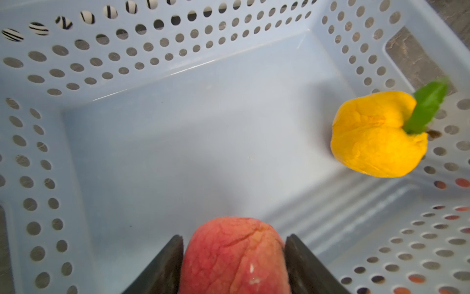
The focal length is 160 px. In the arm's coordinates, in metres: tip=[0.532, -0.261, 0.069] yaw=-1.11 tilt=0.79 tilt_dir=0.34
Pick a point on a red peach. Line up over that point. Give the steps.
Red peach: at (234, 261)
Going straight down, the gripper lands at: (233, 241)
Offset right in the image ≈ -0.003 m
Offset up in the image ≈ -0.005 m
Image right, in the arm's axes = (cos(yaw), sin(yaw)) = (cos(-1.11), sin(-1.11)) = (0.445, -0.896)
Image up, in the arm's axes = (-sin(yaw), cos(yaw)) = (0.896, 0.445)
Move = offset right × image right + offset up × image up = -0.003 × (0.445, -0.896) + (-0.005) × (0.896, 0.445) = (-0.006, 0.000) m
Target = tip + move = (0.532, -0.261) + (-0.006, 0.000) = (0.526, -0.261) m
Length of the move = √((-0.006)² + 0.000²) = 0.006 m
Lined up before the move (within 0.02 m)? 0.006 < 0.02, so yes
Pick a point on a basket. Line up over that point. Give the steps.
Basket: at (170, 105)
Going straight down, the gripper lands at: (233, 241)
Offset right in the image ≈ -0.060 m
Offset up in the image ≈ 0.111 m
Image right, in the arm's axes = (cos(yaw), sin(yaw)) = (cos(-1.11), sin(-1.11)) = (0.445, -0.896)
Image up, in the arm's axes = (-sin(yaw), cos(yaw)) = (0.896, 0.445)
Move = offset right × image right + offset up × image up = -0.060 × (0.445, -0.896) + 0.111 × (0.896, 0.445) = (0.073, 0.103) m
Target = tip + move = (0.532, -0.261) + (0.073, 0.103) = (0.605, -0.158) m
Length of the move = √(0.073² + 0.103²) = 0.126 m
Lined up before the move (within 0.02 m)? 0.126 ≥ 0.02, so no
